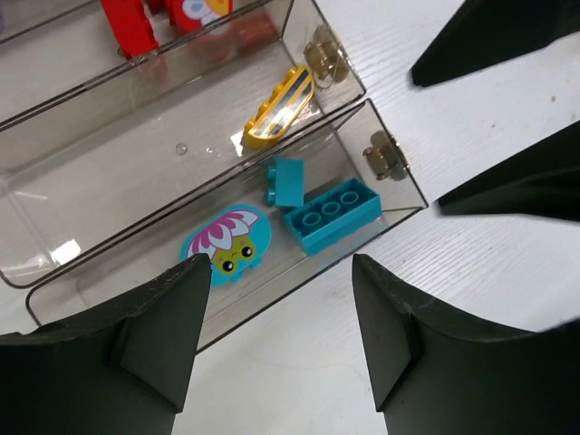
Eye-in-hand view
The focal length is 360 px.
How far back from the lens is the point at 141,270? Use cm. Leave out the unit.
25.0
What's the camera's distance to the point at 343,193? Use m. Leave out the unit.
0.267
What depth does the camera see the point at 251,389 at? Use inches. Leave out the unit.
10.4
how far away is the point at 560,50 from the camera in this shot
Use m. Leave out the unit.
0.326
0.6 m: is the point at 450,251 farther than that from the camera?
no
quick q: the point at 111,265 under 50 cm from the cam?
yes
